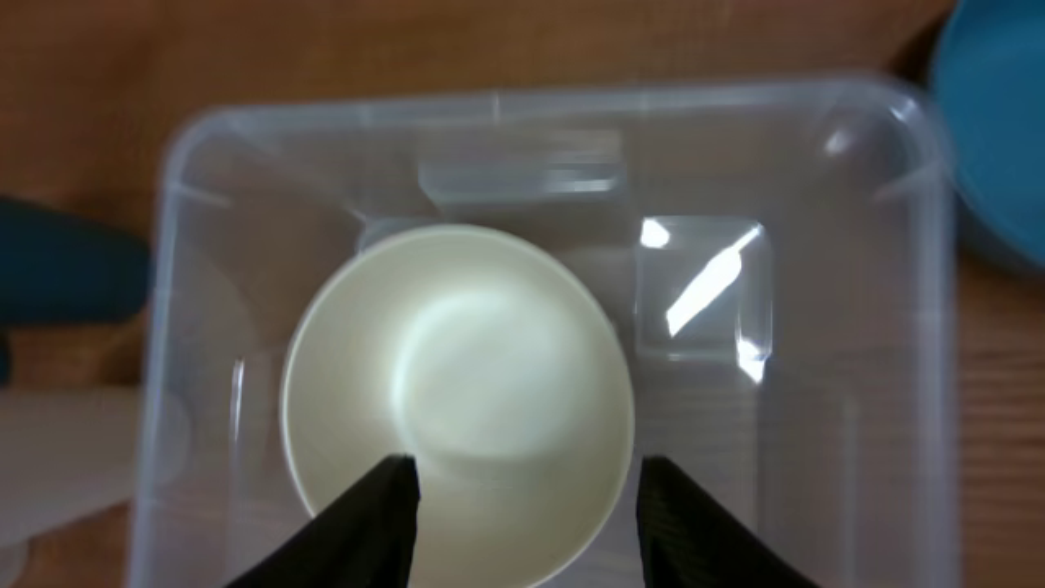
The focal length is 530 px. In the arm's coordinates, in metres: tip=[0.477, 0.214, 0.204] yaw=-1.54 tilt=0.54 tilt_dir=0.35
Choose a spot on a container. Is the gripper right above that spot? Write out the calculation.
Container: at (738, 204)
Going straight down, the gripper lands at: (581, 392)
Gap right in the image ≈ 0.078 m
Gap up in the image ≈ 0.095 m
Image right, in the arm's axes = (cos(yaw), sin(yaw)) = (cos(-1.54), sin(-1.54)) = (0.031, -1.000)
Image up, in the arm's axes = (-sin(yaw), cos(yaw)) = (1.000, 0.031)
Move = gap right × image right + gap up × image up = 0.078 × (0.031, -1.000) + 0.095 × (1.000, 0.031) = (0.097, -0.075) m
Target = tip + move = (0.477, 0.214) + (0.097, -0.075) = (0.574, 0.139) m
Distance to move = √(0.097² + (-0.075)²) = 0.123 m
Lined up (within 0.02 m)? 0.123 ≥ 0.02, so no
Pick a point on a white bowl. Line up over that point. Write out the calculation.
White bowl: at (459, 366)
Going straight down, the gripper lands at: (581, 392)
Gap right in the image ≈ -0.067 m
Gap up in the image ≈ 0.010 m
Image right, in the arm's axes = (cos(yaw), sin(yaw)) = (cos(-1.54), sin(-1.54)) = (0.031, -1.000)
Image up, in the arm's axes = (-sin(yaw), cos(yaw)) = (1.000, 0.031)
Move = gap right × image right + gap up × image up = -0.067 × (0.031, -1.000) + 0.010 × (1.000, 0.031) = (0.008, 0.067) m
Target = tip + move = (0.477, 0.214) + (0.008, 0.067) = (0.485, 0.281) m
Distance to move = √(0.008² + 0.067²) = 0.067 m
Lined up before the move (within 0.02 m)? 0.067 ≥ 0.02, so no
